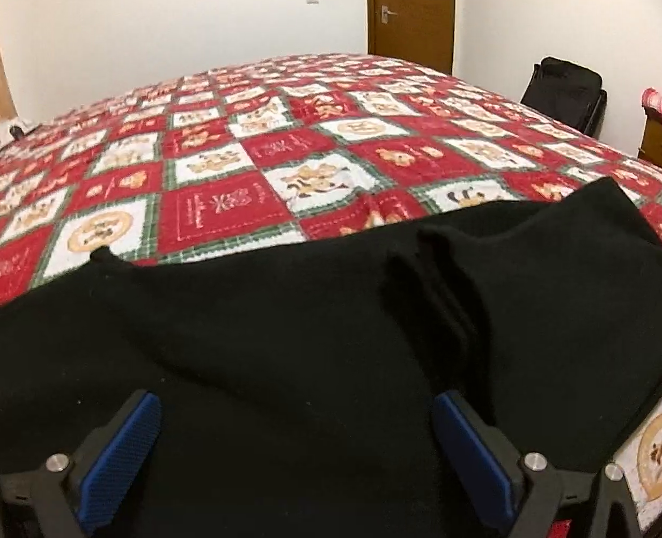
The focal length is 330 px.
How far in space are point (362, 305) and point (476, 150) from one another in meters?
0.26

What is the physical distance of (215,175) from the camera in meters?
0.27

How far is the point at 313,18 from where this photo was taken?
1.87 metres

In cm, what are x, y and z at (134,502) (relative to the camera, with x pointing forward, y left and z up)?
(7.3, 6.3, -7.7)

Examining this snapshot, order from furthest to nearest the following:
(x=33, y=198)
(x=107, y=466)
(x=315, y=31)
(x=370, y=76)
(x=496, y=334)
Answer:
(x=315, y=31)
(x=370, y=76)
(x=33, y=198)
(x=496, y=334)
(x=107, y=466)

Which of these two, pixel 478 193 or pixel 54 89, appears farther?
pixel 54 89

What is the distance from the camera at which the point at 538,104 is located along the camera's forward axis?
170.3 centimetres

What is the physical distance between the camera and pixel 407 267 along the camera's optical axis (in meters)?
0.14

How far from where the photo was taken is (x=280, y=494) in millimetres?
85

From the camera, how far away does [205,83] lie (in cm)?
74.3

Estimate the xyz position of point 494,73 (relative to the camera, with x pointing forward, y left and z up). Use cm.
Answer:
(211.7, -138.8, 162.5)

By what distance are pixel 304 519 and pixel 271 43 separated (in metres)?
2.45

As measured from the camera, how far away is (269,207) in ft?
0.72

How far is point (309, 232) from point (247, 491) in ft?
0.47

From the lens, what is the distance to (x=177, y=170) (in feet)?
0.92

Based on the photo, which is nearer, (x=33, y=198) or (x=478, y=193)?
(x=478, y=193)

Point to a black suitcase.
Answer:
(565, 88)

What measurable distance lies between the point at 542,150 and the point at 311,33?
2.27 m
